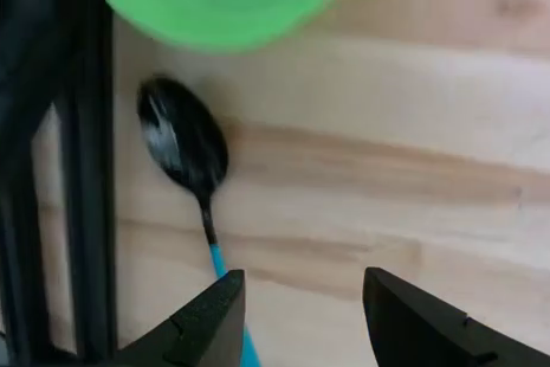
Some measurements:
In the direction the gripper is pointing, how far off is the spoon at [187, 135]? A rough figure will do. 10 centimeters in the pointing direction.
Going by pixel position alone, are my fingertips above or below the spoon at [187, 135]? In the picture, the fingertips are below the spoon at [187, 135].
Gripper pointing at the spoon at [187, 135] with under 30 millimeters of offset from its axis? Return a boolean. false
